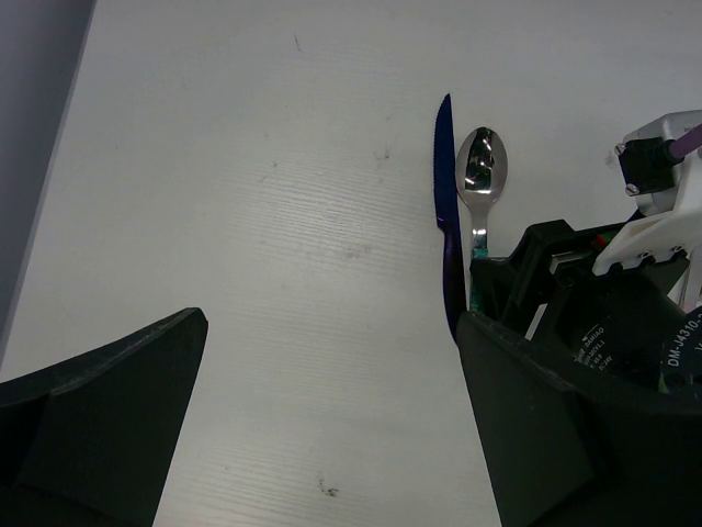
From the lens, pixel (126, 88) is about 38.0 centimetres away.
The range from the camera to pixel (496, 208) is 35.5 centimetres.
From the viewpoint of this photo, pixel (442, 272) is 35.0 centimetres away.
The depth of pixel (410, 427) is 33.4 centimetres.
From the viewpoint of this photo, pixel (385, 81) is 37.4 centimetres away.
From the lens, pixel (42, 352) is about 34.9 centimetres away.
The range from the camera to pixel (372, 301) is 34.8 centimetres.
